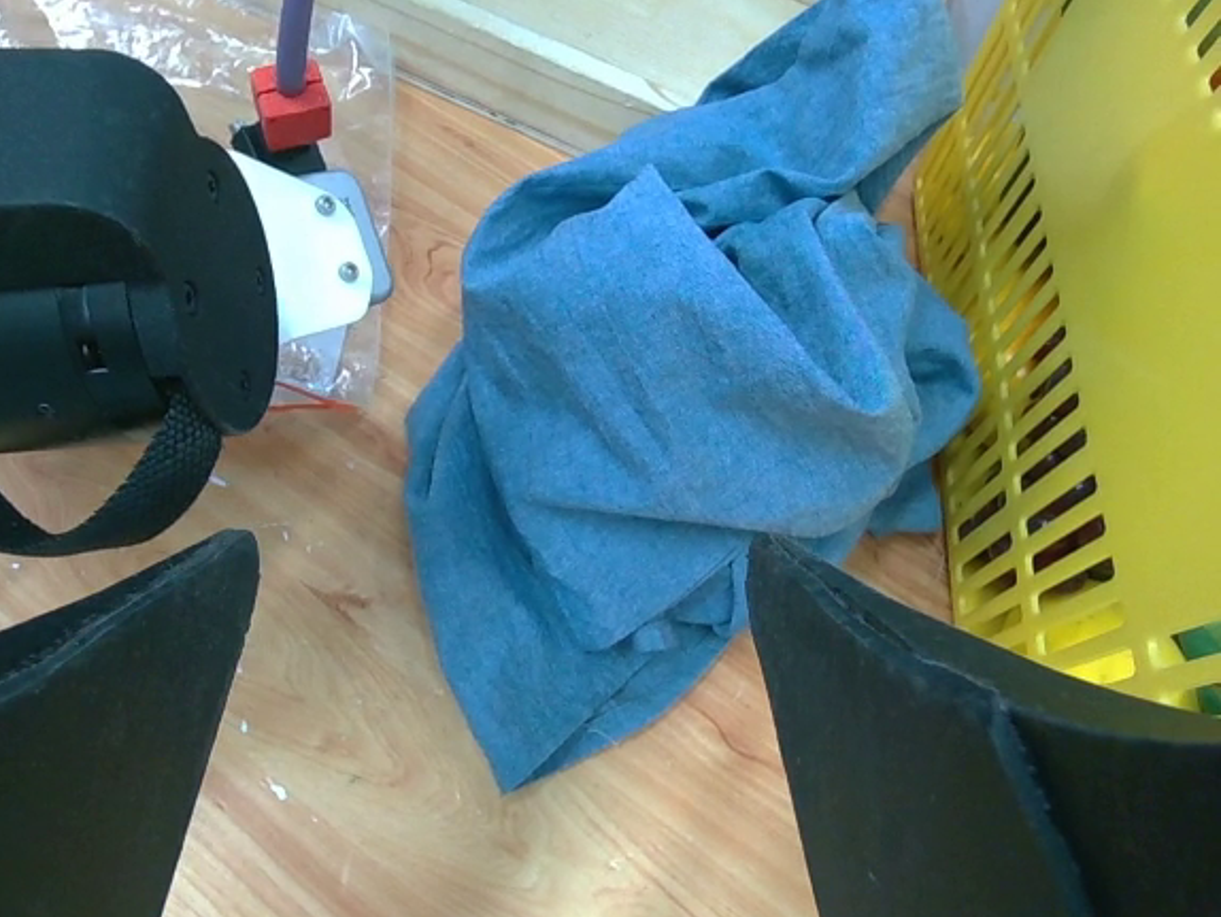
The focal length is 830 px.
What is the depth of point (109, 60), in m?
0.136
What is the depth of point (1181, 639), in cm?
22.3
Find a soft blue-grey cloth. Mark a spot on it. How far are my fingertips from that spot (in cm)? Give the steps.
Where the fingertips would meet: at (498, 554), depth ≈ 14.9 cm
Soft blue-grey cloth: at (703, 360), depth ≈ 25.0 cm
Forward = object depth − fingertip depth = 25.0 − 14.9 = 10.1 cm
Right of the fingertips ≈ 5.7 cm
Down from the fingertips ≈ -4.5 cm
Distance = √(forward² + right² + down²) = √(10.1² + 5.7² + (-4.5)²) = 12.4 cm
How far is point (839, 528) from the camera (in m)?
0.282
